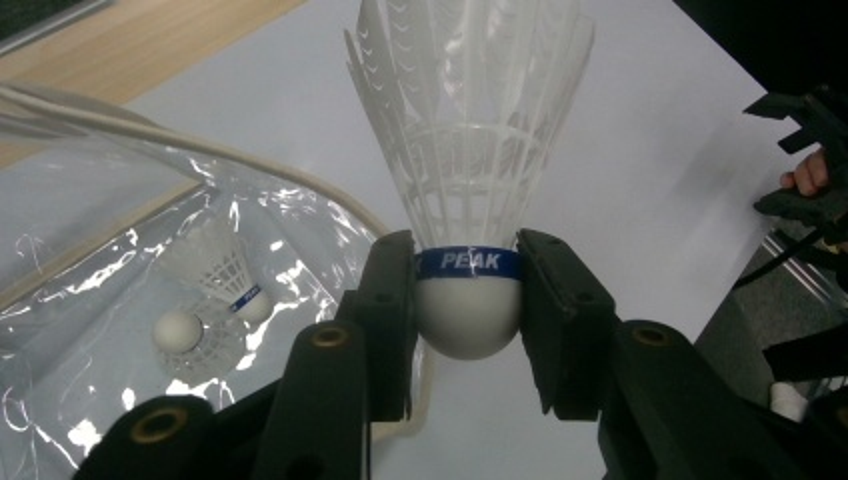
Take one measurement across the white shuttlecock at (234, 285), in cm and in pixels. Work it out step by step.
Physical span ~ 8.7 cm
Endpoints: (185, 236), (265, 316)
Span in pixels = sqrt((265 - 185)**2 + (316 - 236)**2) = 113 px
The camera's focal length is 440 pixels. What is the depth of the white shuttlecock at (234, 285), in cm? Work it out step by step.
Depth = focal length * physical span / span in pixels = 440 * 8.7 / 113 = 33.9 cm
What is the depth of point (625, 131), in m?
0.464
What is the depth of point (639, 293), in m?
0.419
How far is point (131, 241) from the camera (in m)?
0.325
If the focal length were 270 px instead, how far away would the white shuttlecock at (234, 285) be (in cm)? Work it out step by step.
Depth = focal length * physical span / span in pixels = 270 * 8.7 / 113 = 20.8 cm
